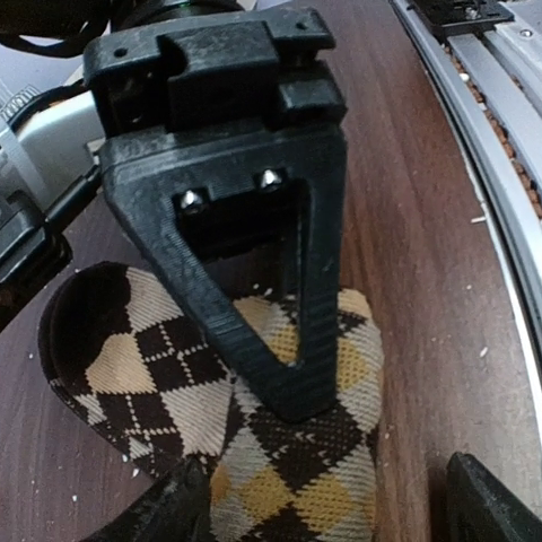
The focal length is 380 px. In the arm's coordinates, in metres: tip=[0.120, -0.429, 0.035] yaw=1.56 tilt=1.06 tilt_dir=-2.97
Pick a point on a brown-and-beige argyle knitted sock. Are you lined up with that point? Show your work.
Brown-and-beige argyle knitted sock: pixel (125, 360)
Going straight down, the gripper lands at: (326, 475)
Error right in the image ≈ -0.093 m
Error up in the image ≈ 0.044 m
Image right, in the arm's axes = (cos(yaw), sin(yaw)) = (cos(1.56), sin(1.56)) = (0.011, 1.000)
Image up, in the arm's axes = (-sin(yaw), cos(yaw)) = (-1.000, 0.011)
Move = error right × image right + error up × image up = -0.093 × (0.011, 1.000) + 0.044 × (-1.000, 0.011) = (-0.045, -0.093) m
Target = tip + move = (0.120, -0.429) + (-0.045, -0.093) = (0.075, -0.522) m
Distance to move = √((-0.045)² + (-0.093)²) = 0.103 m
Lined up (within 0.02 m)? 0.103 ≥ 0.02, so no
